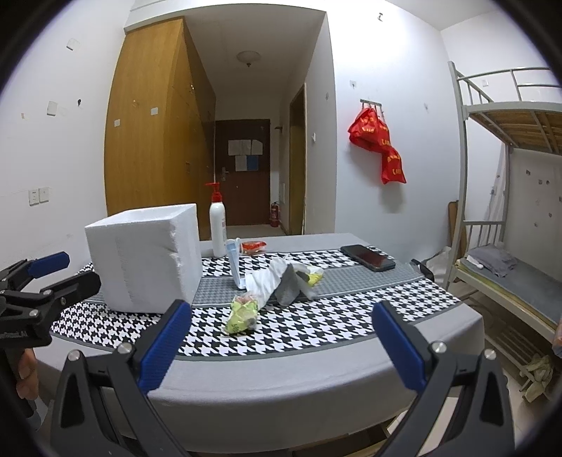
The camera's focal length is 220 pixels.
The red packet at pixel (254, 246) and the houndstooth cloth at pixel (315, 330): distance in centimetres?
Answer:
34.4 cm
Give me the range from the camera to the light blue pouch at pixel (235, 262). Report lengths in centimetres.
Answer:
40.5 cm
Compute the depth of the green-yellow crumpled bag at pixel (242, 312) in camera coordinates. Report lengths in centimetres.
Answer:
28.6 cm
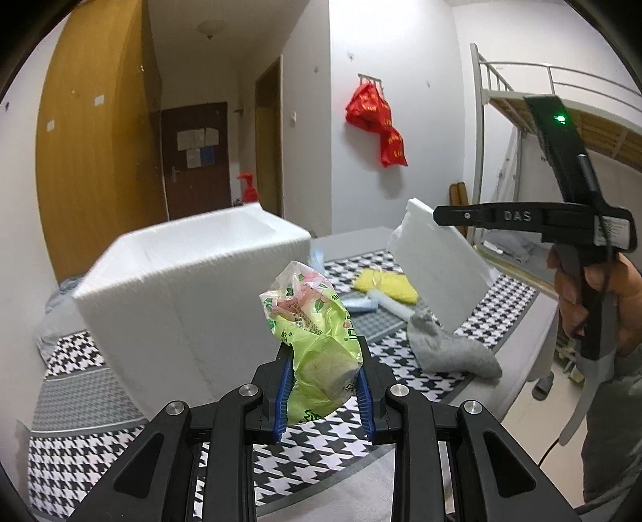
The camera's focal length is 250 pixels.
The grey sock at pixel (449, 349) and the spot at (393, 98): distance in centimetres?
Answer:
181.0 cm
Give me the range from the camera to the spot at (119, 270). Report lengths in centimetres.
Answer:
16.0 cm
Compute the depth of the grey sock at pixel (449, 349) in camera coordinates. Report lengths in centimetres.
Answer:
26.1 cm
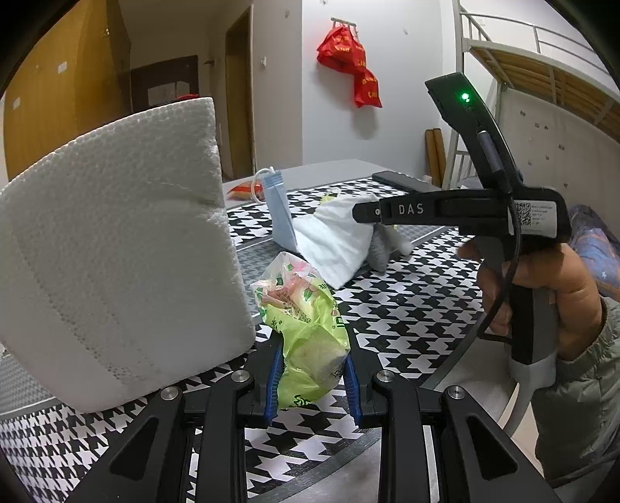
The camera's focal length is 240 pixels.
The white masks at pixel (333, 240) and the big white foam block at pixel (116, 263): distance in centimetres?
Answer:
19.5 cm
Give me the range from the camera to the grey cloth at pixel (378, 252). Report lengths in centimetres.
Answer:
23.3 cm
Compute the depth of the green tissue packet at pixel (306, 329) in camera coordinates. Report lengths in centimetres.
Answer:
9.6 cm
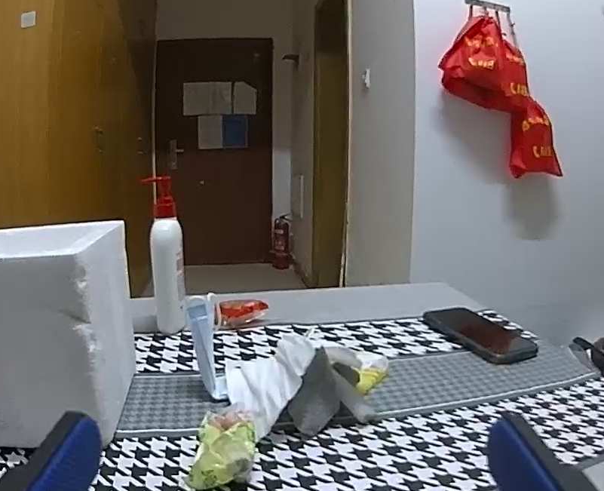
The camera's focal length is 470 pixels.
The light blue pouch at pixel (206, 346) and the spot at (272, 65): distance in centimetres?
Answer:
390.3 cm
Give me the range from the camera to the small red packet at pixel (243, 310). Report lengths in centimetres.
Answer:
59.9 cm
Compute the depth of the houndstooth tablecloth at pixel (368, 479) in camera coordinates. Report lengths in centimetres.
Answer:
29.8 cm
